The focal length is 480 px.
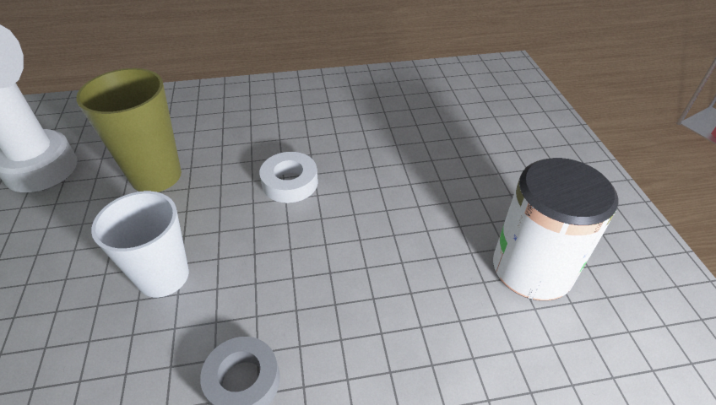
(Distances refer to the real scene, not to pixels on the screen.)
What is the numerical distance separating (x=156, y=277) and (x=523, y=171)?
317 mm

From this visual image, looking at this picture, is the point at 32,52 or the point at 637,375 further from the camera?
the point at 32,52

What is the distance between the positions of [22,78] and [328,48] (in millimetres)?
1285

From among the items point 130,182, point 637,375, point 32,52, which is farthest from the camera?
point 32,52

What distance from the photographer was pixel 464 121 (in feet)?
2.001

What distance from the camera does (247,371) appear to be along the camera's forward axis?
0.380m

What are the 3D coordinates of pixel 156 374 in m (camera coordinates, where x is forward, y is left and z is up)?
(0.378, 0.160, -0.136)

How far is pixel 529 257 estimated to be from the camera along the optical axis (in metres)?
0.390

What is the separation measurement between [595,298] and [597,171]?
0.122 m

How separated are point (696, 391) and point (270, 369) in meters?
0.329

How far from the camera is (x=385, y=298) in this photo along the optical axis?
1.401ft

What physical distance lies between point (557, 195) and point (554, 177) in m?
0.020

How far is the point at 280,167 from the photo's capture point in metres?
0.530

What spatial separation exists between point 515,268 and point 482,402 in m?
0.113

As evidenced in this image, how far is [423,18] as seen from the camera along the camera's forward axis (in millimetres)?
2363

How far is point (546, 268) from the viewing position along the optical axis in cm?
38.8

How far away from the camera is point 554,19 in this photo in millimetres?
2353

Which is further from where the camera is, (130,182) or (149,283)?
(130,182)

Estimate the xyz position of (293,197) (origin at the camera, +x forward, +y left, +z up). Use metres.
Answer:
(0.504, 0.068, 0.006)

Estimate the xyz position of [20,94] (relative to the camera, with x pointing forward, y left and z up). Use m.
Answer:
(0.477, 0.338, 0.108)

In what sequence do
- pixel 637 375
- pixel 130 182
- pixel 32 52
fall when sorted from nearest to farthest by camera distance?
1. pixel 637 375
2. pixel 130 182
3. pixel 32 52

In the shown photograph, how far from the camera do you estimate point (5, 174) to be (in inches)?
19.49

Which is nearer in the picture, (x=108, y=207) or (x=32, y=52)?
(x=108, y=207)
